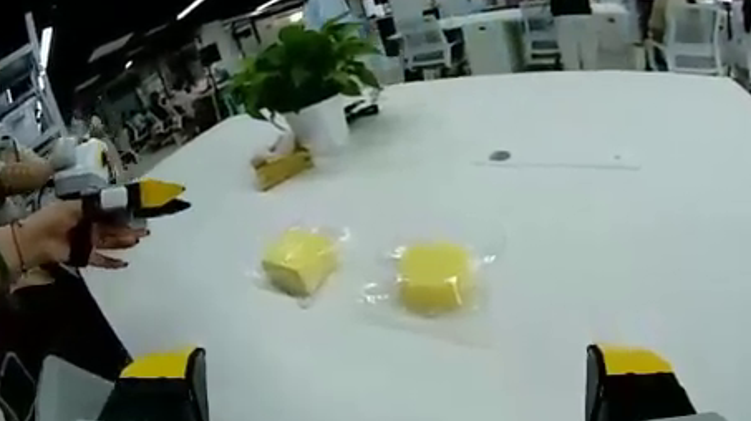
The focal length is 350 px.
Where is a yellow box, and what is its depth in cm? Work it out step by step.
Position in the image: (435, 269)
Endpoints: (400, 279), (473, 279)
Span in pixels = 473 - 400 = 73 px
True span ≈ 7.8 cm
Depth = focal length · true span / span in pixels = 350 · 7.8 / 73 = 37.4 cm
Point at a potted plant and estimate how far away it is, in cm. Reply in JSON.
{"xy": [299, 78], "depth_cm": 69.0}
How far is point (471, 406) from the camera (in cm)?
25.6
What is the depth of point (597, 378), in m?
0.08
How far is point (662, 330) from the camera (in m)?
0.24
